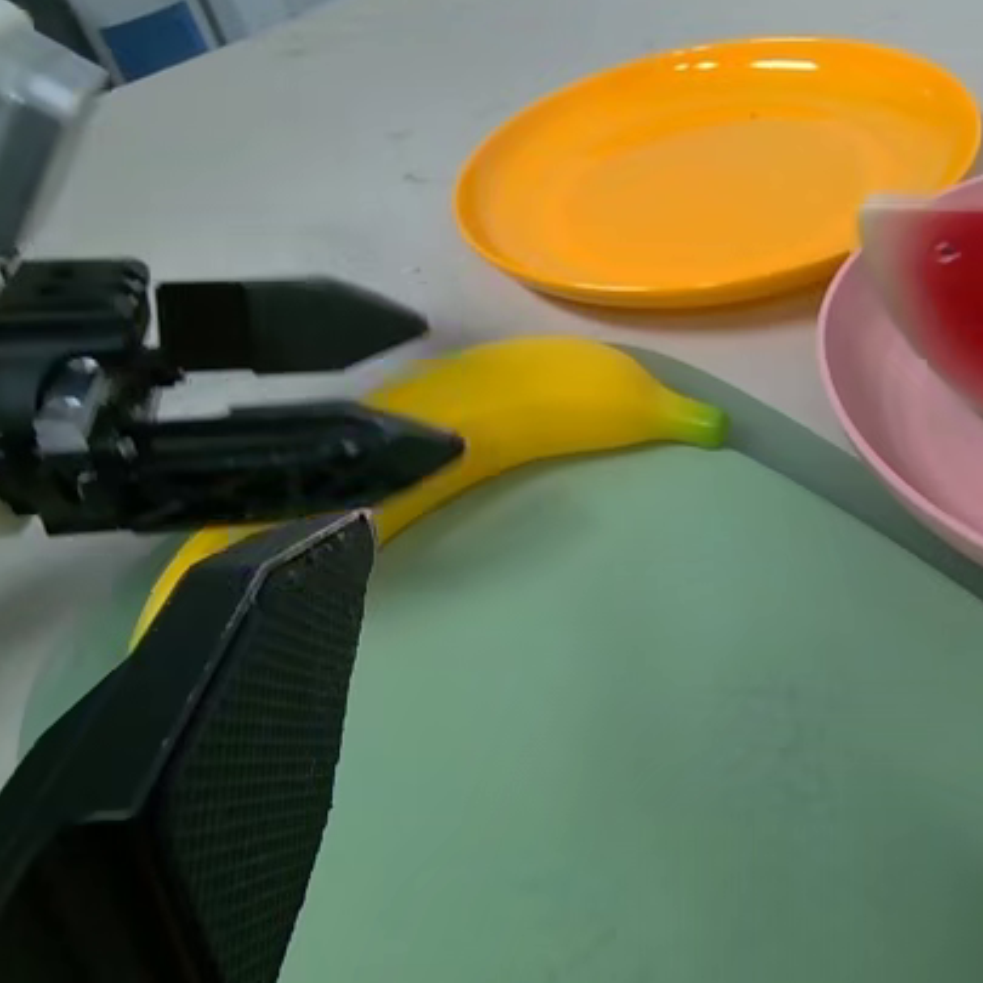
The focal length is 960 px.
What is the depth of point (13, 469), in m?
0.22
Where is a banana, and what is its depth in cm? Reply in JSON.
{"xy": [527, 401], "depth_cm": 27.7}
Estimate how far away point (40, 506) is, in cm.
22.7
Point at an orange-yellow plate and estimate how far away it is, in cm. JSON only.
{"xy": [705, 173], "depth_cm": 40.1}
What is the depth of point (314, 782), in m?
0.08
